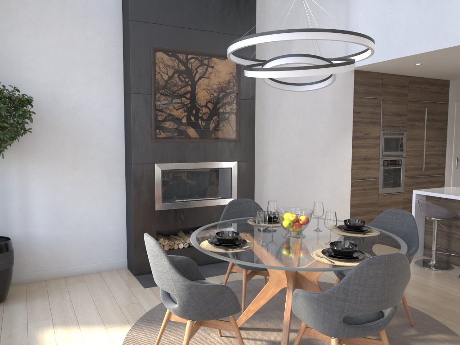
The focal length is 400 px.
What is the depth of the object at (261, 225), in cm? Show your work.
Edges: (261, 210), (261, 245)
Real span ≈ 23.2 cm
Span in pixels = 245 - 210 = 35 px
Distance from the camera = focal length * real span / span in pixels = 400 * 23.2 / 35 = 265.1 cm
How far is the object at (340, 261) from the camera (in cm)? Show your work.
Edges: (311, 255), (371, 256)
Real span ≈ 36.0 cm
Span in pixels = sqrt((371 - 311)^2 + (256 - 255)^2) = 60 px
Distance from the camera = focal length * real span / span in pixels = 400 * 36.0 / 60 = 240.0 cm
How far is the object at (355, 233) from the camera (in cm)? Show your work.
Edges: (332, 231), (379, 233)
Real span ≈ 36.8 cm
Span in pixels = sqrt((379 - 332)^2 + (233 - 231)^2) = 47 px
Distance from the camera = focal length * real span / span in pixels = 400 * 36.8 / 47 = 313.2 cm
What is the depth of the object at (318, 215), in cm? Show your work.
Edges: (318, 201), (318, 232)
Real span ≈ 23.4 cm
Span in pixels = 232 - 201 = 31 px
Distance from the camera = focal length * real span / span in pixels = 400 * 23.4 / 31 = 301.9 cm
